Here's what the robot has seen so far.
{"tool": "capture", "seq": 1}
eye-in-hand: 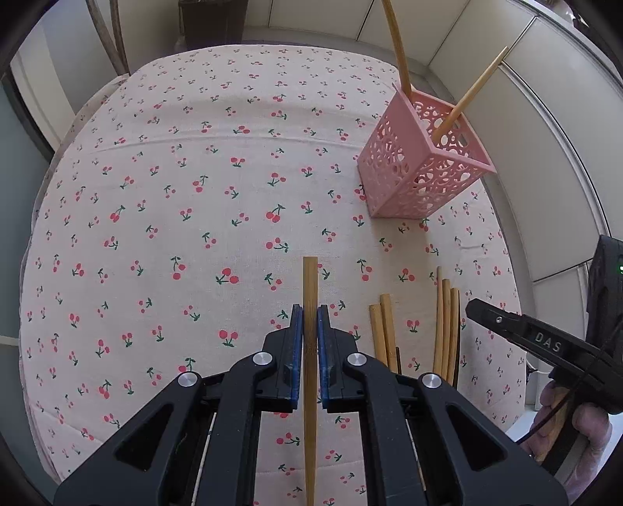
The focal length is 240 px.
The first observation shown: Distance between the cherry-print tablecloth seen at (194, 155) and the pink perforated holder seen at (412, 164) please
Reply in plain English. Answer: Somewhere around 19.3 cm.
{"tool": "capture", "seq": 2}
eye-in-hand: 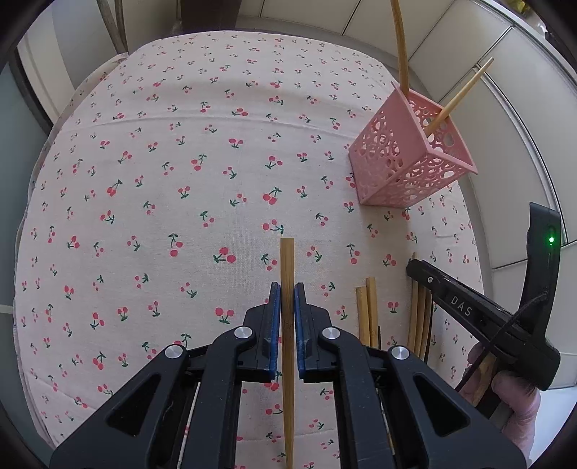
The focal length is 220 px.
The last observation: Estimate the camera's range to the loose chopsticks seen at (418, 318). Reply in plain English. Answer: Estimated at 18.9 cm.
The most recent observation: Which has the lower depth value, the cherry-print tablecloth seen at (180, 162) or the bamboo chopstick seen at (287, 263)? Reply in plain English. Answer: The bamboo chopstick is nearer.
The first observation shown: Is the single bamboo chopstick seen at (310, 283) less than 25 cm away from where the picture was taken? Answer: yes
